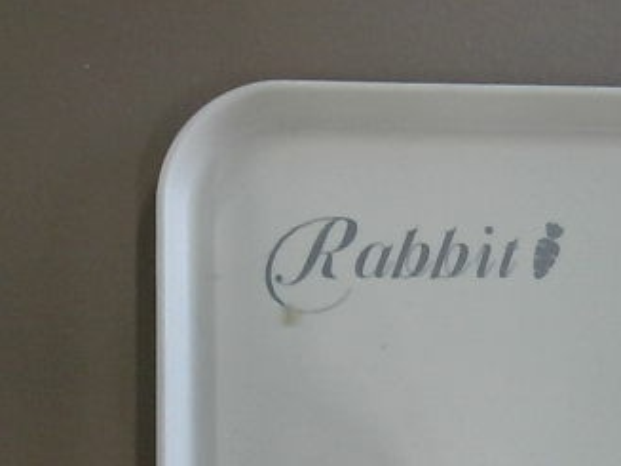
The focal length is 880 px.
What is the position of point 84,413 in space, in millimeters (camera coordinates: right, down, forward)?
(-62, 49, 240)

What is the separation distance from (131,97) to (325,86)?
0.182 ft

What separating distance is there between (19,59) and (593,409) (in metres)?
0.192

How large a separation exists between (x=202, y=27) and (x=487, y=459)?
149 mm

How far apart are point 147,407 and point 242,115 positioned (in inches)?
3.36

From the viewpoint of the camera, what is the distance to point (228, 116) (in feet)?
0.820

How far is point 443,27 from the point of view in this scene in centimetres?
27.2

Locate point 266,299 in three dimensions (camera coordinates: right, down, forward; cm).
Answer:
(-1.2, 1.9, 24.9)

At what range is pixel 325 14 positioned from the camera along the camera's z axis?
0.882ft

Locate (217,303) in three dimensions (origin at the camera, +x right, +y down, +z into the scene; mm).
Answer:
(-26, 20, 248)

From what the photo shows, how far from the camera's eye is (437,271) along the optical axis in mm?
255

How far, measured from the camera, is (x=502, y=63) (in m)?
0.271

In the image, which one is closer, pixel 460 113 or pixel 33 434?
pixel 33 434

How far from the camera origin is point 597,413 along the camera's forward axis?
0.251 meters

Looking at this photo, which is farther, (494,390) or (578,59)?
(578,59)

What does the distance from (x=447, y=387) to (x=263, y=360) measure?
0.053m

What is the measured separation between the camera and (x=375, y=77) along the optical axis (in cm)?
26.7

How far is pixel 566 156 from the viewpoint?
10.46 inches

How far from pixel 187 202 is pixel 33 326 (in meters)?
0.054

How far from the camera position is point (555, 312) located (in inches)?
10.07
